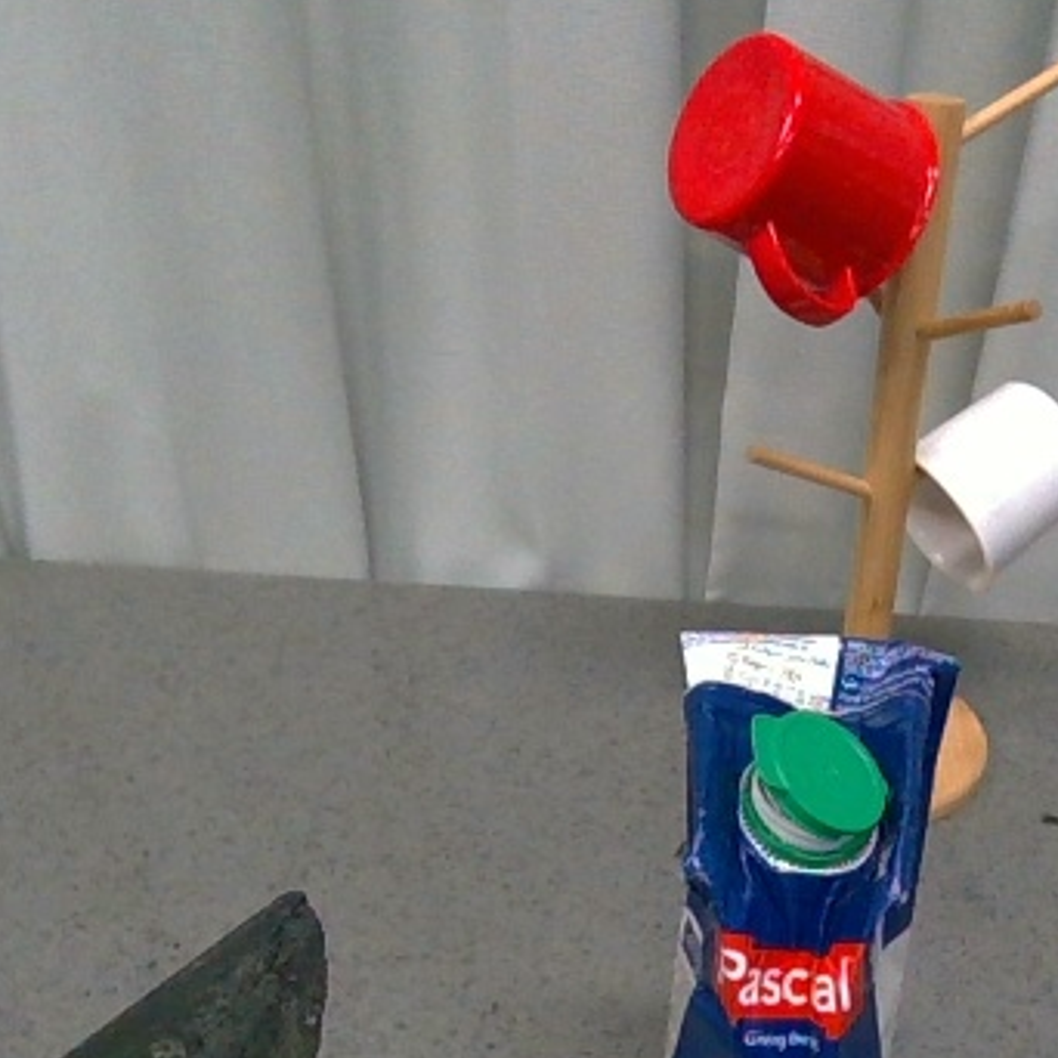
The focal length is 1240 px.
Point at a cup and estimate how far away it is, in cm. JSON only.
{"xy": [1003, 465], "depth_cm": 51.8}
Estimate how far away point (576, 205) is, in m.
0.600
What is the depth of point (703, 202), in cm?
41.8
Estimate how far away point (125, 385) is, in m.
0.661
